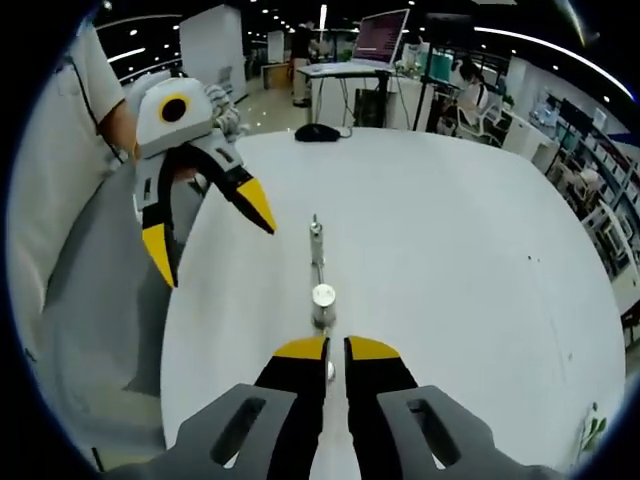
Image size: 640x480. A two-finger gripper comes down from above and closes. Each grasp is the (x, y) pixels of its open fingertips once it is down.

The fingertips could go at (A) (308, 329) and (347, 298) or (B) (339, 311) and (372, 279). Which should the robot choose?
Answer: A

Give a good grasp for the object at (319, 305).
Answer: [[307, 294], [341, 324]]

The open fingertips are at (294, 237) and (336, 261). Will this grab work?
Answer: Yes

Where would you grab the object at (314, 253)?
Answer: [[307, 256], [326, 237]]

